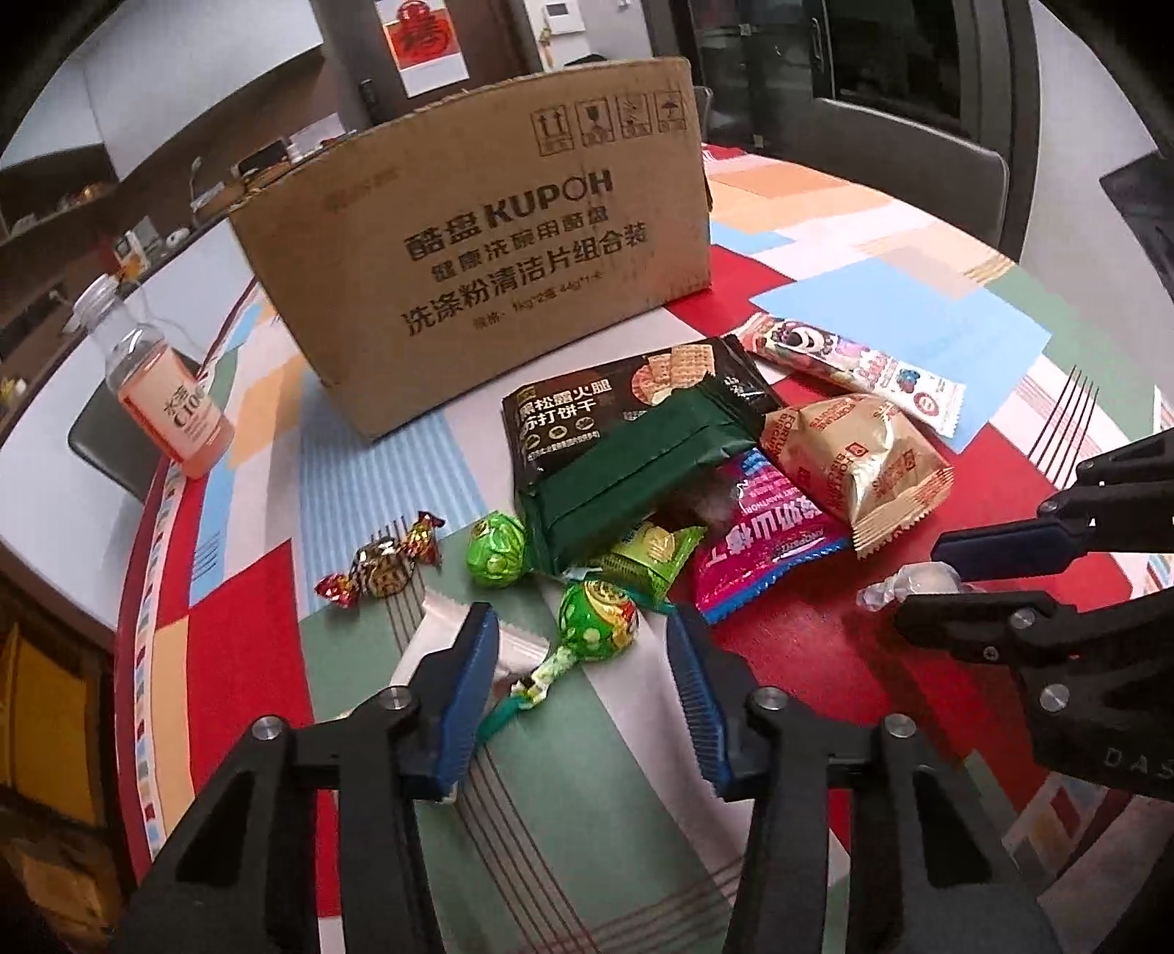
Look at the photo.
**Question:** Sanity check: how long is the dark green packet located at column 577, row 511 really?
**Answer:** 0.089 metres

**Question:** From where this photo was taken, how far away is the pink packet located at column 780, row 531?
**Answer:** 0.129 metres

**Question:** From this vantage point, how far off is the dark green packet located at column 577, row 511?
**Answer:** 0.152 metres

